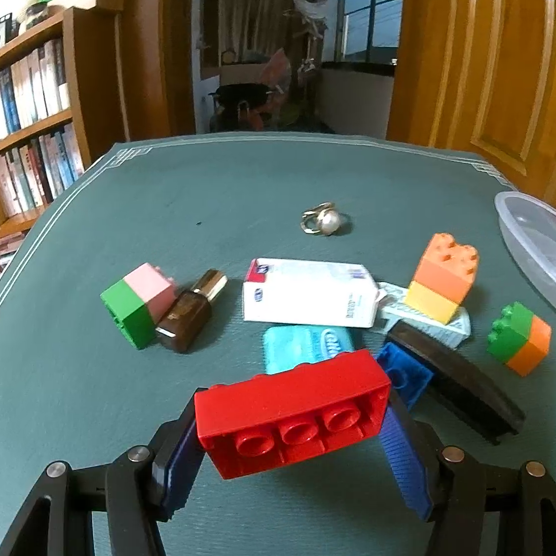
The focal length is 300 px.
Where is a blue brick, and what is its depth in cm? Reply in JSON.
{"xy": [404, 375], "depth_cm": 15.2}
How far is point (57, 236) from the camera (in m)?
0.26
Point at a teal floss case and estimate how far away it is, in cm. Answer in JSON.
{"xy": [303, 343], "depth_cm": 16.7}
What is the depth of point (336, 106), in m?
2.82
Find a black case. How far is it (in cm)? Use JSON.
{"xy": [455, 381], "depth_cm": 14.5}
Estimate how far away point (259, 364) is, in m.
0.18
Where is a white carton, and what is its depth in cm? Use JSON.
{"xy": [312, 292], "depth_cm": 16.6}
